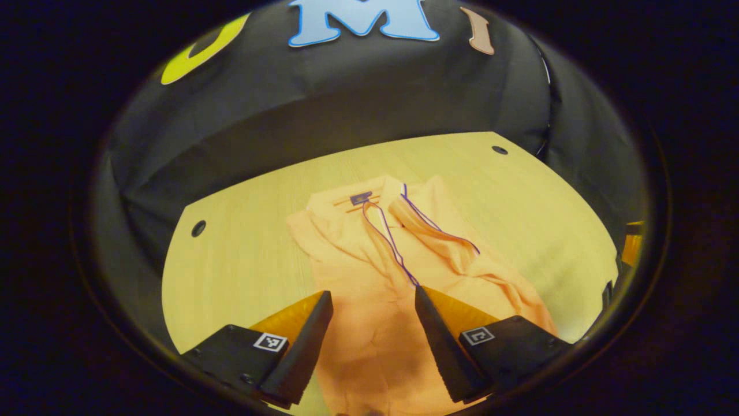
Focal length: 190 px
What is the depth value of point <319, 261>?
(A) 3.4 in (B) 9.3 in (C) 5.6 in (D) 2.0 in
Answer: B
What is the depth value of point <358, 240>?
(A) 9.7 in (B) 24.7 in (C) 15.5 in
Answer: A
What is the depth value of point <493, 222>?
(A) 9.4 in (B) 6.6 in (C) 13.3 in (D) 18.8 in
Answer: A
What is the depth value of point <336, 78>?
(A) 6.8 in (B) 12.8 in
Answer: B
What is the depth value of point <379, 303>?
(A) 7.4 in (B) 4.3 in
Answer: A
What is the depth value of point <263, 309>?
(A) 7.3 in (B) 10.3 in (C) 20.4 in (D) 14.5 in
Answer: A
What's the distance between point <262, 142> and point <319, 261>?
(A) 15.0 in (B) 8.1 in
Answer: A
